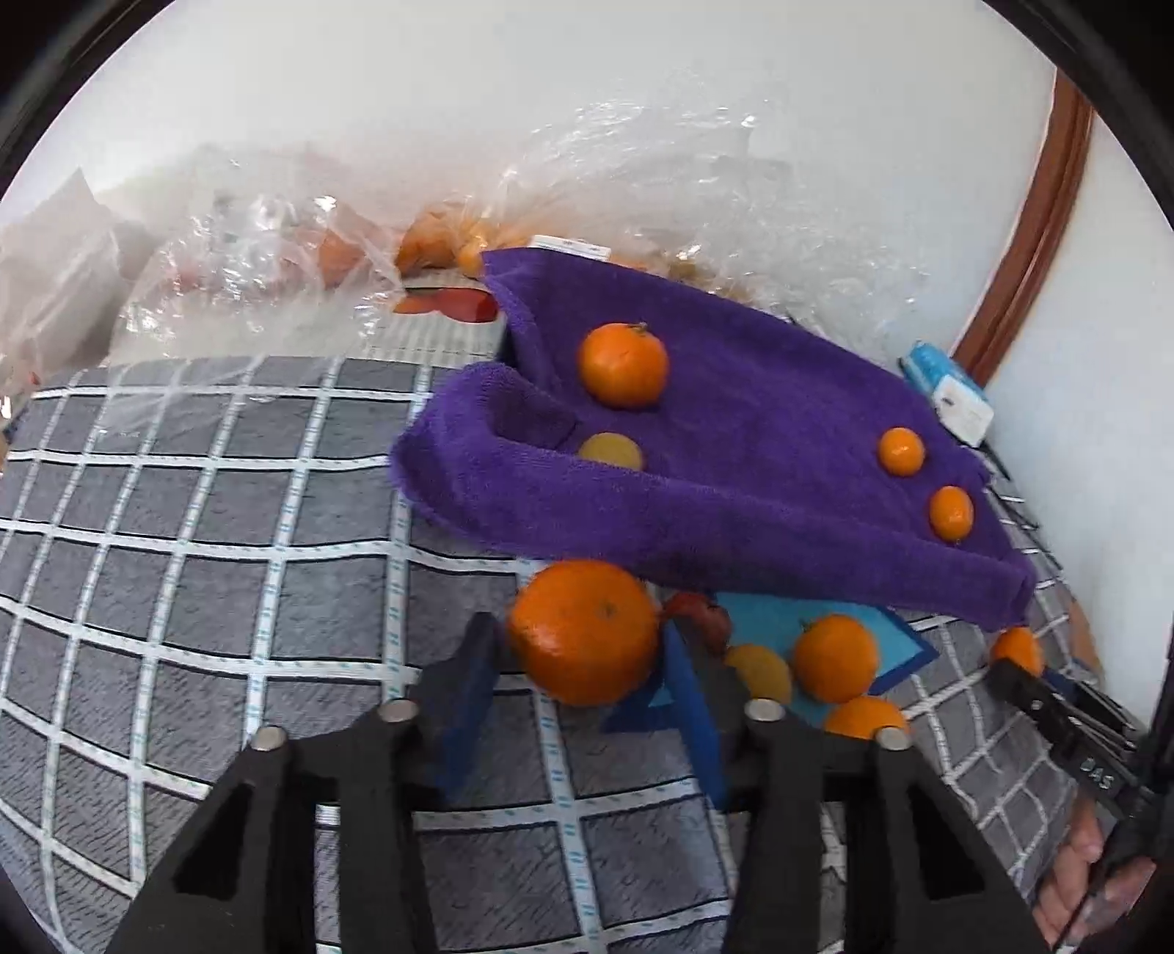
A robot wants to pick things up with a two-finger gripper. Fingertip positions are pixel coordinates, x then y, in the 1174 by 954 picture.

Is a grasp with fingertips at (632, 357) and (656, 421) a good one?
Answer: Yes

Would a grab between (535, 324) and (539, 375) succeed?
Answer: No

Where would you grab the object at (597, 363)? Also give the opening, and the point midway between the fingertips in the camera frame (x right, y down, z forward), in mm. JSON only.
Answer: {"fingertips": [[543, 341], [699, 426]], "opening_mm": 87, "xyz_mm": [18, -61, 207]}

